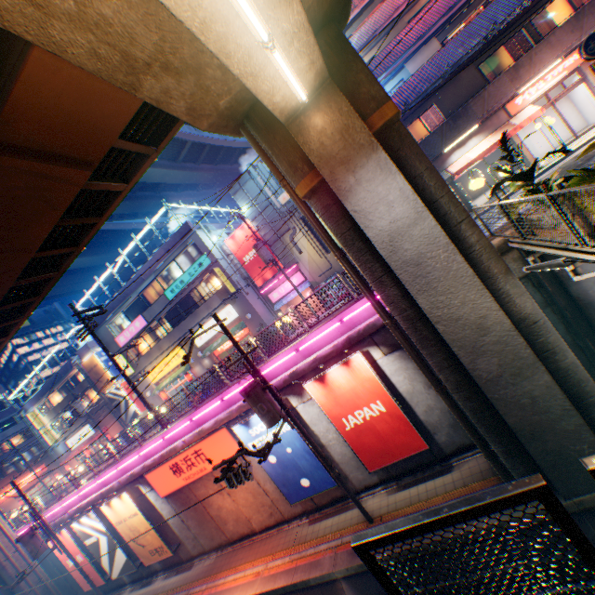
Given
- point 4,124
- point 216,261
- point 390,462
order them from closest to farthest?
point 4,124, point 390,462, point 216,261

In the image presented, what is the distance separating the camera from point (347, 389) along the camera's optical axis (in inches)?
443

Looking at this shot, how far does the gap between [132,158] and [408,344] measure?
424 inches

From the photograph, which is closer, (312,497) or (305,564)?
(305,564)

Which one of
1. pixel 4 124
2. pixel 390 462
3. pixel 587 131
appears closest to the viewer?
pixel 4 124

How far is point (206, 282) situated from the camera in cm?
2598

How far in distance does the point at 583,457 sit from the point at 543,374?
7.74 m

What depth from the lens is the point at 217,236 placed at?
84.5ft

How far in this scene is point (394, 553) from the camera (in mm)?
9836

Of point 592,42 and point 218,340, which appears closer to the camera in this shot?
point 592,42

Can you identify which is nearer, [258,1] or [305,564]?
[258,1]

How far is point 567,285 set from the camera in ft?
28.2

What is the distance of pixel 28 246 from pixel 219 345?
1861cm

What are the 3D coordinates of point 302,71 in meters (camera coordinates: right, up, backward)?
(0.11, 4.79, -6.29)

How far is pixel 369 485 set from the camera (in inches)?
501

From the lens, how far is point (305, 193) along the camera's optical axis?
840 centimetres

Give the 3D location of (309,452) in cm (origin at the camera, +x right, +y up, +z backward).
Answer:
(48, -644, -1238)

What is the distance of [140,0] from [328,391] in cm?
1118

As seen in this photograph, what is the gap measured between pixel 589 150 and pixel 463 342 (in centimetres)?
472

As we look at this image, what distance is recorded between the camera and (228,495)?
15188mm

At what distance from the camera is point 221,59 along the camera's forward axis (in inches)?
185

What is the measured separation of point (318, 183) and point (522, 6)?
17.6m

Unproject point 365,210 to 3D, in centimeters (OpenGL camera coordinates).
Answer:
(177, 225, -770)
